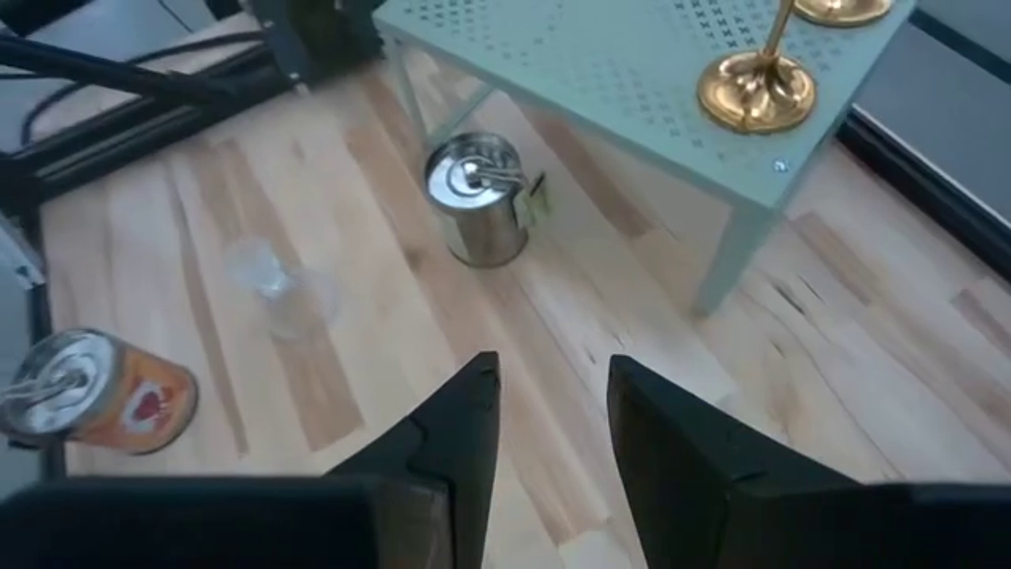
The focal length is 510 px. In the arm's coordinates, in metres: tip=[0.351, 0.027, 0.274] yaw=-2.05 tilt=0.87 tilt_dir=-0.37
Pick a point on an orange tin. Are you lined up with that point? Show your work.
Orange tin: at (100, 394)
Spot straight below the gripper: (574, 508)
Error right in the image ~ -0.317 m
Error up in the image ~ 0.066 m
Image right, in the arm's axes = (cos(yaw), sin(yaw)) = (cos(-2.05), sin(-2.05)) = (-0.461, -0.887)
Image up, in the arm's axes = (-sin(yaw), cos(yaw)) = (0.887, -0.461)
Move = error right * image right + error up * image up = -0.317 * (-0.461, -0.887) + 0.066 * (0.887, -0.461) = (0.205, 0.251) m
Target = tip + move = (0.351, 0.027) + (0.205, 0.251) = (0.556, 0.278) m
Distance to move = sqrt(0.205**2 + 0.251**2) = 0.324 m
Lined up (within 0.02 m)? 0.324 >= 0.02, so no
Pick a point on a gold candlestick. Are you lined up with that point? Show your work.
Gold candlestick: at (755, 86)
Spot straight below the gripper: (574, 508)
Error right in the image ~ 0.121 m
Error up in the image ~ 0.210 m
Image right, in the arm's axes = (cos(yaw), sin(yaw)) = (cos(-2.05), sin(-2.05)) = (-0.461, -0.887)
Image up, in the arm's axes = (-sin(yaw), cos(yaw)) = (0.887, -0.461)
Move = error right * image right + error up * image up = 0.121 * (-0.461, -0.887) + 0.210 * (0.887, -0.461) = (0.130, -0.204) m
Target = tip + move = (0.351, 0.027) + (0.130, -0.204) = (0.481, -0.177) m
Distance to move = sqrt(0.130**2 + (-0.204)**2) = 0.242 m
Lined up (within 0.02 m)? 0.242 >= 0.02, so no
